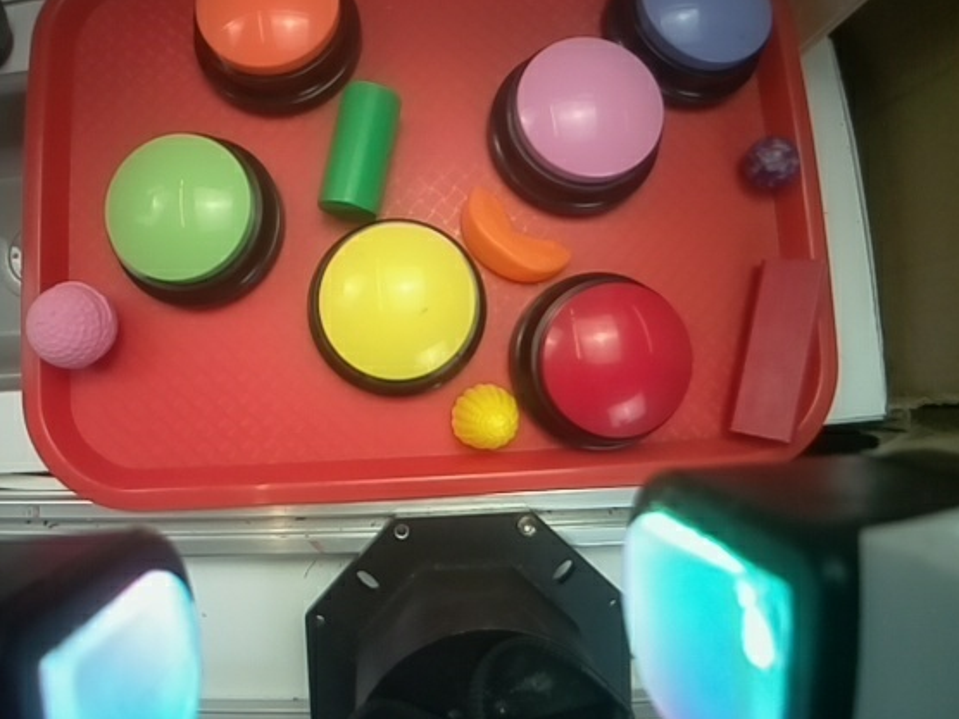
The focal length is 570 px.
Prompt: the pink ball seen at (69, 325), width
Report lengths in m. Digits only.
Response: 0.043

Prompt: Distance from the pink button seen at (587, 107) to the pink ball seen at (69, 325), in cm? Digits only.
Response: 26.0

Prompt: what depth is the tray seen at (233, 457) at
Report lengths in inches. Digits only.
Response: 11.2

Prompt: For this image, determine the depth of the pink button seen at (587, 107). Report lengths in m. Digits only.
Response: 0.258

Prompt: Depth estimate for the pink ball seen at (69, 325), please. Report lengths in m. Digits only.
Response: 0.259

